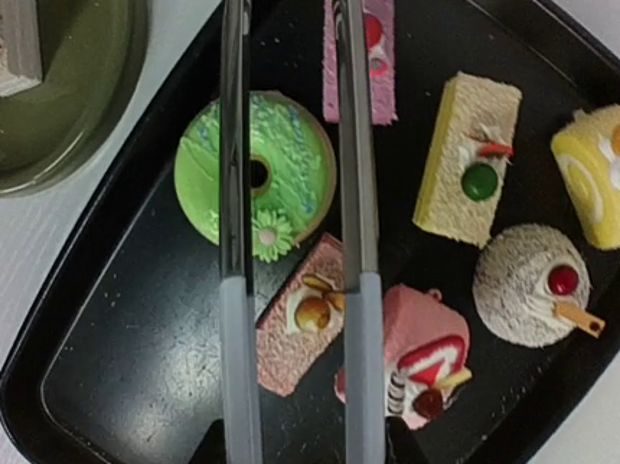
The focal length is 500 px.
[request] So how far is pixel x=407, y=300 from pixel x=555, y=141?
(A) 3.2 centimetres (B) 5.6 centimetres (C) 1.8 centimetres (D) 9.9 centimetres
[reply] D
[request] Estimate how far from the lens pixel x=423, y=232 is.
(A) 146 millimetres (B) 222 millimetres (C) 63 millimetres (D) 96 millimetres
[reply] B
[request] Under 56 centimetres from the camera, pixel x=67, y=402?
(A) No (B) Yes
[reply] B
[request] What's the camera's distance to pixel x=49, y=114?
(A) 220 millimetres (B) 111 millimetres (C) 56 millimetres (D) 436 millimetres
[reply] A
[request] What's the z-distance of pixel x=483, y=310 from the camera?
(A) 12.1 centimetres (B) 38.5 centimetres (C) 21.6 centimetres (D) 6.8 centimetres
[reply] C
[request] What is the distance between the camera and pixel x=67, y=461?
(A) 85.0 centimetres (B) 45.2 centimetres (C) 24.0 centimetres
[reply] C
